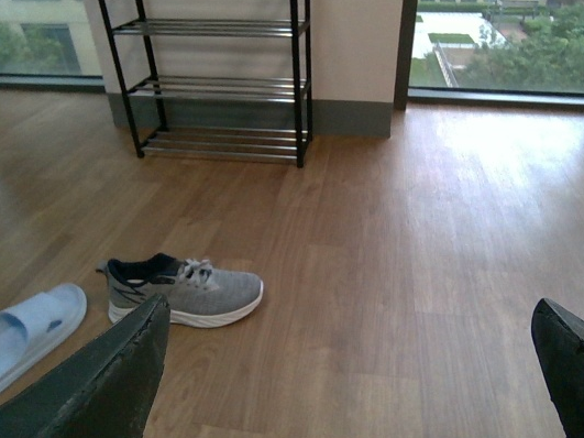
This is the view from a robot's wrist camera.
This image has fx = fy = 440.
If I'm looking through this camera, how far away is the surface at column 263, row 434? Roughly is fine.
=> The depth at the surface at column 263, row 434 is 23 inches.
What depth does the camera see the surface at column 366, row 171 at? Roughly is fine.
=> The surface at column 366, row 171 appears at a camera distance of 48 inches.
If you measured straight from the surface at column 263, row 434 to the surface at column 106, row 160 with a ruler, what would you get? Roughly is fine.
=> Going straight from the surface at column 263, row 434 to the surface at column 106, row 160 covers 39 inches.
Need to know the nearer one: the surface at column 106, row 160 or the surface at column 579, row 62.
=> Of the two, the surface at column 106, row 160 and the surface at column 579, row 62, the one nearest the camera is the surface at column 106, row 160.
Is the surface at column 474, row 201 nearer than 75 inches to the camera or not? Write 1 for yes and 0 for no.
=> 1
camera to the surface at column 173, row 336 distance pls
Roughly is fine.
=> The distance between the lens and the surface at column 173, row 336 is 29 inches.
